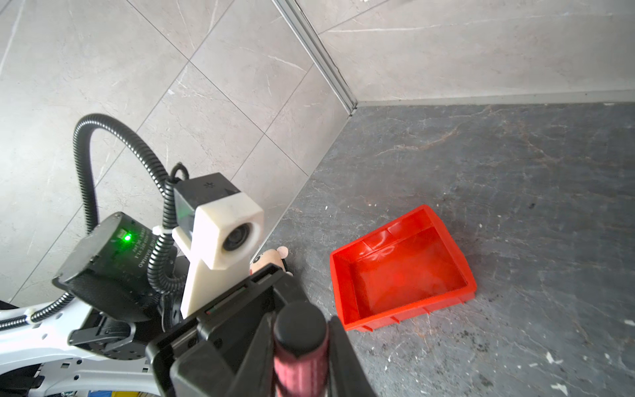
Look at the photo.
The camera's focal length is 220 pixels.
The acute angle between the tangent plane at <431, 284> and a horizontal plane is 0 degrees.
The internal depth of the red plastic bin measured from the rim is 0.062 m.
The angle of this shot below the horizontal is 37 degrees.
